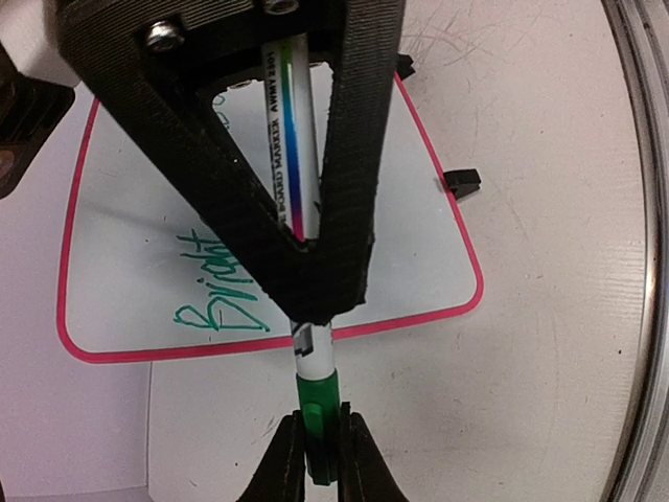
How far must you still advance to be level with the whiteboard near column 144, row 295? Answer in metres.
0.090
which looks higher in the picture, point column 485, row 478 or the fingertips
the fingertips
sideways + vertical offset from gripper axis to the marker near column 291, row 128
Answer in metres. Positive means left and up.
(0.007, 0.079)
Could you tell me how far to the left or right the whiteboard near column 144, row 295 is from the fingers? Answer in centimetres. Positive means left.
10.3
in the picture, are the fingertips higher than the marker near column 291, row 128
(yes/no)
no
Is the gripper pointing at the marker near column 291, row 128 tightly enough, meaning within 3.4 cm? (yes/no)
no
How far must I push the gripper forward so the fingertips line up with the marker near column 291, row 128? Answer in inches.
0.4
